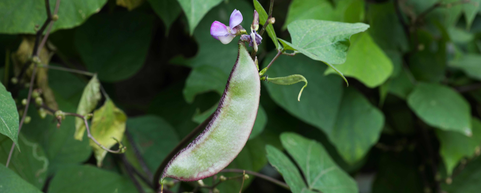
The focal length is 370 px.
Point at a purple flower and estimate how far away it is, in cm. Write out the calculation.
Location: (227, 30)
Edge pixels: (215, 38), (241, 16)
Span in pixels = sqrt((241 - 215)^2 + (38 - 16)^2) = 34 px
Physical span: about 2.0 cm
Depth = focal length * physical span / span in pixels = 370 * 2.0 / 34 = 21.8 cm
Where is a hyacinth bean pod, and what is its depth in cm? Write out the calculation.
Location: (222, 126)
Edge pixels: (189, 180), (257, 68)
Span in pixels = sqrt((257 - 189)^2 + (180 - 68)^2) = 131 px
Physical span: about 7.5 cm
Depth = focal length * physical span / span in pixels = 370 * 7.5 / 131 = 21.2 cm
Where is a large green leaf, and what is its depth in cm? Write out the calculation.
Location: (323, 38)
Edge pixels: (282, 40), (366, 29)
Span in pixels = sqrt((366 - 282)^2 + (40 - 29)^2) = 85 px
Physical span: about 6.3 cm
Depth = focal length * physical span / span in pixels = 370 * 6.3 / 85 = 27.4 cm
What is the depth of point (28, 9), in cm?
38.4
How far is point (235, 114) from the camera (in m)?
0.212
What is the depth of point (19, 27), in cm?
38.0
